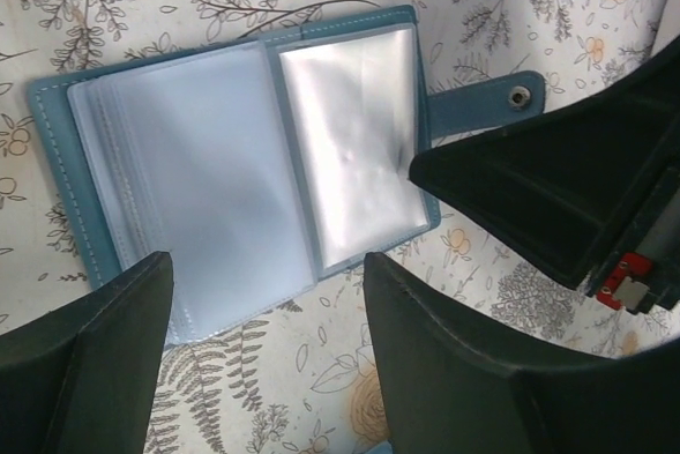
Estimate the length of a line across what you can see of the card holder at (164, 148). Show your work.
Real size: about 10.0 cm
Edge pixels: (273, 32), (324, 276)
Size in the image = sqrt((324 - 273)^2 + (276 - 32)^2) = 249 px
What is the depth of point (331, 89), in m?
0.20
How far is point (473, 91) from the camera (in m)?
0.21
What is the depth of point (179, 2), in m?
0.18
